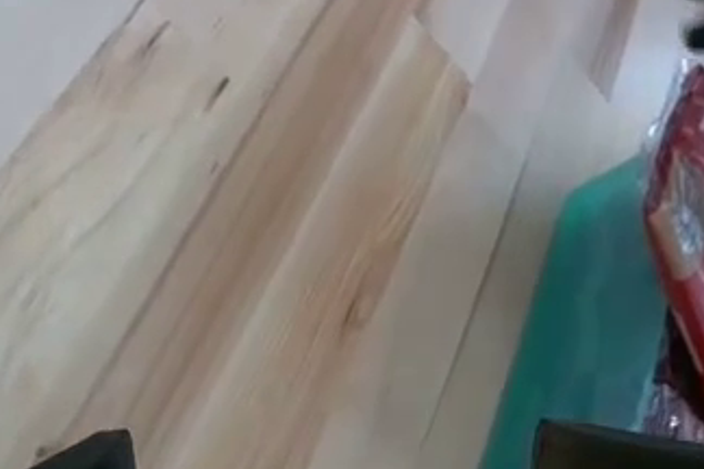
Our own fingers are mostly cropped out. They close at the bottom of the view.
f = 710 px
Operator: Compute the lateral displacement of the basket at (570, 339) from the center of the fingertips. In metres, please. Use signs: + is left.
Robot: -0.121
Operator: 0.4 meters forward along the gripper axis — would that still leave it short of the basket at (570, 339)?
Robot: No.
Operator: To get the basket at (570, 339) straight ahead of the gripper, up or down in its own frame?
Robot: down
